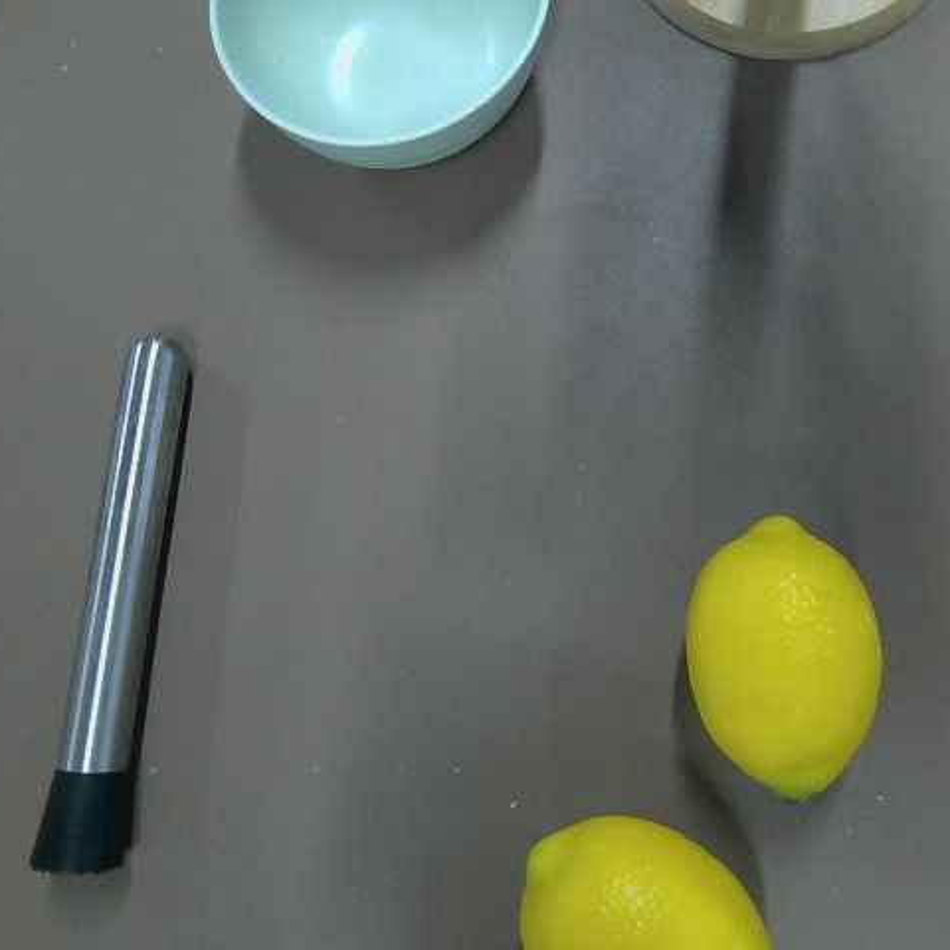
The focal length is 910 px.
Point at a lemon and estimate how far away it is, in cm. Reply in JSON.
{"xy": [782, 618], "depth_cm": 29.0}
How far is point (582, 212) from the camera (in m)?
0.389
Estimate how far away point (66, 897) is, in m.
0.353
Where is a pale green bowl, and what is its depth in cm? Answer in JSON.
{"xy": [380, 84], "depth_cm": 40.3}
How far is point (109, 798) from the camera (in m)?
0.341
